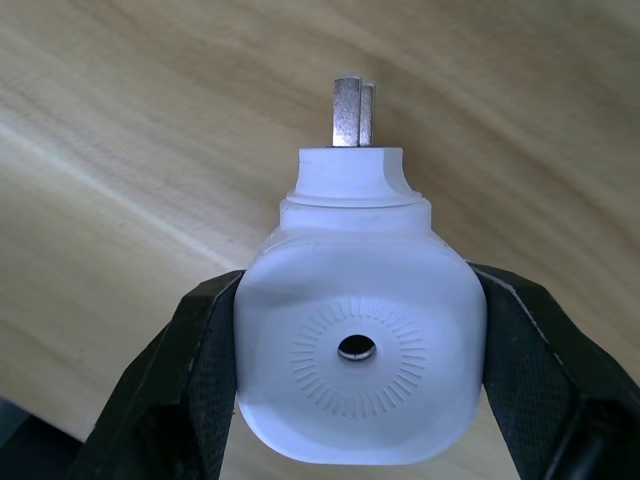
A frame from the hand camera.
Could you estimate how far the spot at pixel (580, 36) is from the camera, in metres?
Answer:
about 0.097 metres
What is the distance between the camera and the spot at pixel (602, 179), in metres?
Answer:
about 0.106 metres
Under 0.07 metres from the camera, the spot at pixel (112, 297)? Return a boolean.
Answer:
false
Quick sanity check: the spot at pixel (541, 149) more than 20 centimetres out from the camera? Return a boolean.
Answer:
false
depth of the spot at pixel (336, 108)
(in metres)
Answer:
about 0.094 metres
